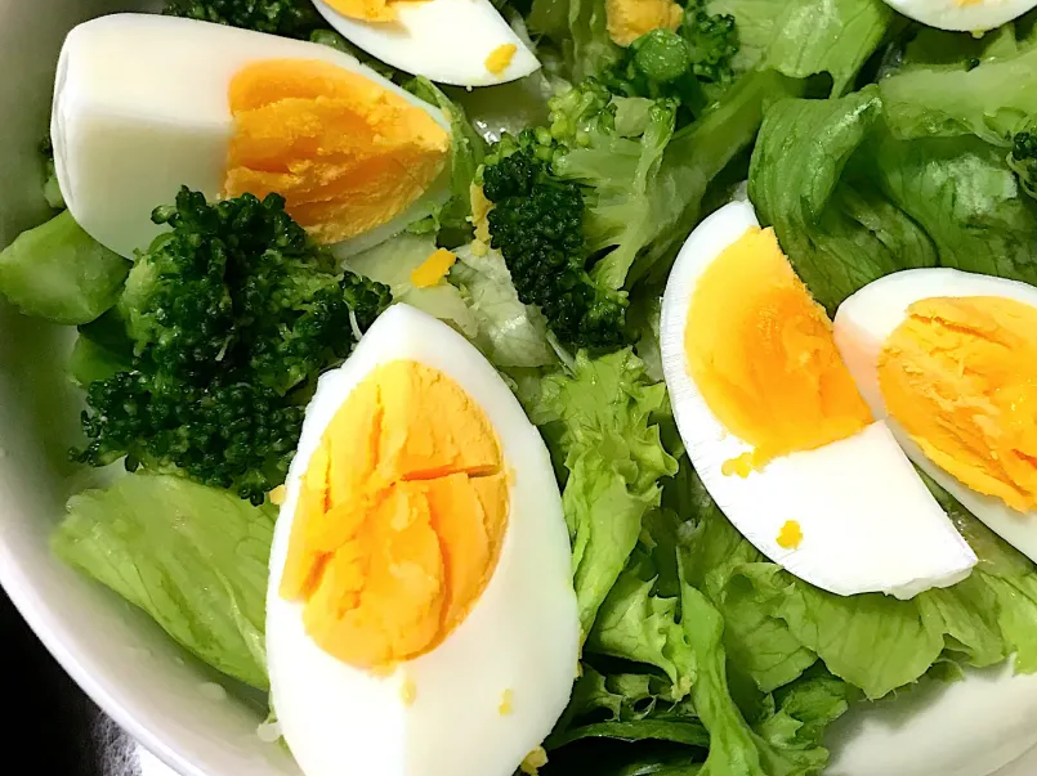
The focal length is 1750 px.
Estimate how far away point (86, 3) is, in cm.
21.0
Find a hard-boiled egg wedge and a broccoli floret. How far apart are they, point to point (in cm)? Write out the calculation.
Hard-boiled egg wedge: at (418, 583), depth ≈ 17.8 cm
Broccoli floret: at (226, 344), depth ≈ 19.4 cm
Gap in the image plane ≈ 3.3 cm
Depth gap = 19.4 − 17.8 = 1.6 cm
Distance = √(gap in the image plane² + depth gap²) = √(3.3² + 1.6²) = 3.7 cm
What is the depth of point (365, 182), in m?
0.21
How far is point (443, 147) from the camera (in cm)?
21.1
